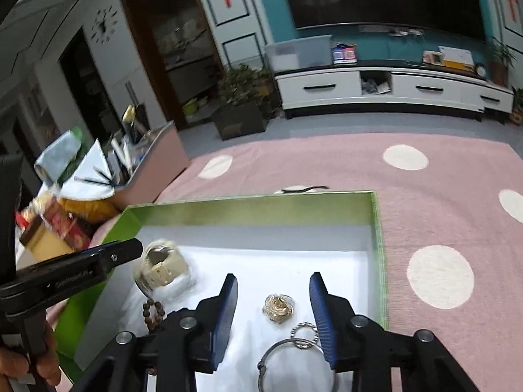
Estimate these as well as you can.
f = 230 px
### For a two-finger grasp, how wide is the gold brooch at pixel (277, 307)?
about 2.5 centimetres

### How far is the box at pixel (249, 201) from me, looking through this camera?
about 18.8 centimetres

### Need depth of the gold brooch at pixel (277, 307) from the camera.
about 17.6 centimetres

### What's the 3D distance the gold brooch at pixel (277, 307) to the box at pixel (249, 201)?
about 9.1 centimetres

